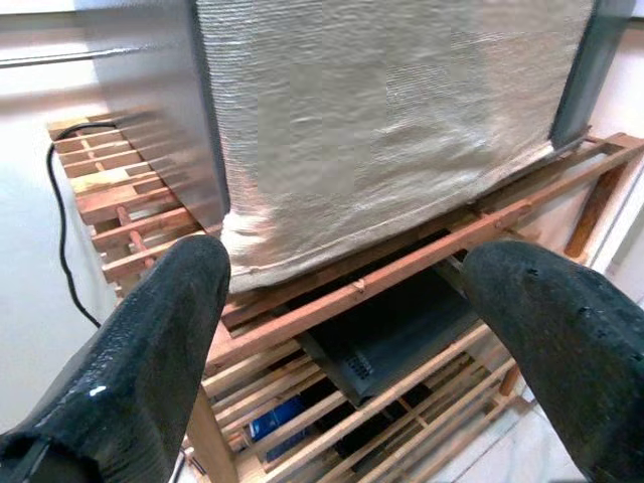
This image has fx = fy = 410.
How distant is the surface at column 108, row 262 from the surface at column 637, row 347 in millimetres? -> about 362 millimeters
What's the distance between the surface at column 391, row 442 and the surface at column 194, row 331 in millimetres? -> about 621 millimeters
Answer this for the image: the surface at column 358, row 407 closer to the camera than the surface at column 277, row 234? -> nope
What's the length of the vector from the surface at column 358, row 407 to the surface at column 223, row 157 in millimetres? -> about 294 millimeters
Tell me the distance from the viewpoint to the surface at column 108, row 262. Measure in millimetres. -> about 342 millimeters
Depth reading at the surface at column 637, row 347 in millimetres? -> about 58 millimeters
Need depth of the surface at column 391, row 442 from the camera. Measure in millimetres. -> about 610 millimeters
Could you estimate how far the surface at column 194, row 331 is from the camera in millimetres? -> about 79 millimeters
